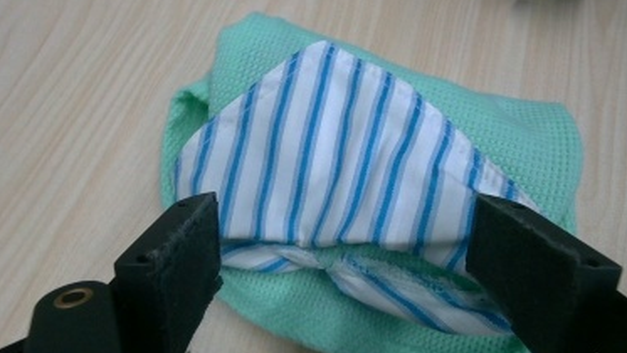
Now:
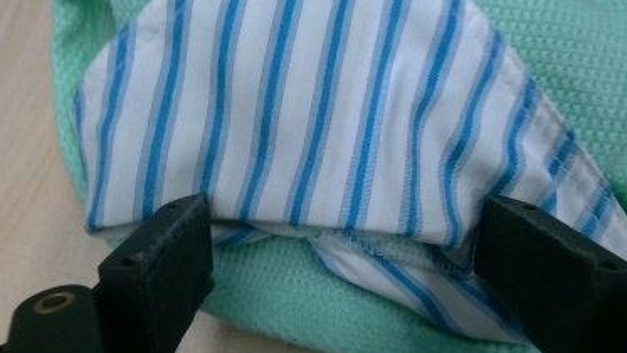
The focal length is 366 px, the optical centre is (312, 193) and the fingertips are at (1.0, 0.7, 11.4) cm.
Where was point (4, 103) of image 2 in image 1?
[119, 163]
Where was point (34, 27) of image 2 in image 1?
[145, 114]
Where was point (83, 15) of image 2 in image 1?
[186, 110]
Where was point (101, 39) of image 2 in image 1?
[195, 125]
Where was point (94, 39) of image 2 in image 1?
[190, 125]
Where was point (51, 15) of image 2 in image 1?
[168, 110]
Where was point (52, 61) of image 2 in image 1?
[163, 138]
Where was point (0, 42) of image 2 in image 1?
[122, 121]
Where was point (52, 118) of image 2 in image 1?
[158, 176]
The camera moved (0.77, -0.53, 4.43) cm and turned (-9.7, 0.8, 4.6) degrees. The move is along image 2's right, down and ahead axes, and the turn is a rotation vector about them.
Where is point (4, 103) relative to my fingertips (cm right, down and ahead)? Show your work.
In image 1: (119, 163)
Lens distortion: small
With the camera's turn undone = (119, 163) rotated by (9.7, -0.8, -4.6) degrees = (103, 115)
Parallax in x = 103 - 4 = 99 px
Pixels from centre = 103 - 312 = -209 px
Depth = (focal length * move right - pixels from centre * move ahead) / parallax = (366 * 0.77 - (-209) * 4.43) / 99 = (281.82 - (-925.87)) / 99 = 1207.69 / 99 = 12.2 cm
Right of the camera = (x - centre x) * depth / focal length = (4 - 312) * 12.2 / 366 = -10.3 cm
Down from the camera = (y - centre y) * depth / focal length = (103 - 193) * 12.2 / 366 = -3.0 cm
From the fingertips = (right, down, depth) - fingertips = (-10.3, -3.0, 12.2) - (1.0, 0.7, 11.4) = (-11.3, -3.7, 0.8) cm
Would closing now pinch that exact spot? no
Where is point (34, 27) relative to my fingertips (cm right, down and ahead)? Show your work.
In image 1: (145, 114)
Lens distortion: small
With the camera's turn undone = (145, 114) rotated by (9.7, -0.8, -4.6) degrees = (121, 60)
Parallax in x = 121 - 34 = 87 px
Pixels from centre = 121 - 312 = -191 px
Depth = (focal length * move right - pixels from centre * move ahead) / parallax = (366 * 0.77 - (-191) * 4.43) / 87 = (281.82 - (-846.13)) / 87 = 1127.95 / 87 = 13.0 cm
Right of the camera ≈ -10.0 cm
Down from the camera ≈ -6.0 cm
From the fingertips = (right, down, depth) - fingertips = (-10.0, -6.0, 13.0) - (1.0, 0.7, 11.4) = (-11.0, -6.7, 1.6) cm
Would closing now pinch that exact spot? no
